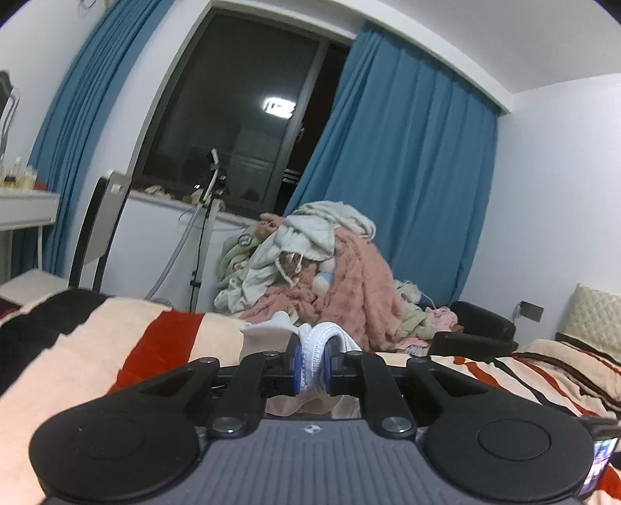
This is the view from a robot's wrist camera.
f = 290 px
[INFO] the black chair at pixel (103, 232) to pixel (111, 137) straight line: 84 centimetres
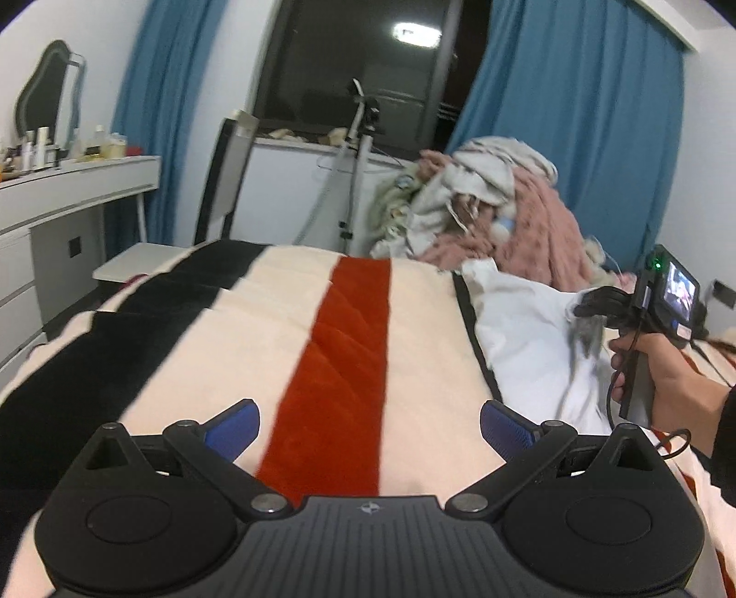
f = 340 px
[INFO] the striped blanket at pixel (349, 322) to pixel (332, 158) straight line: 130 centimetres
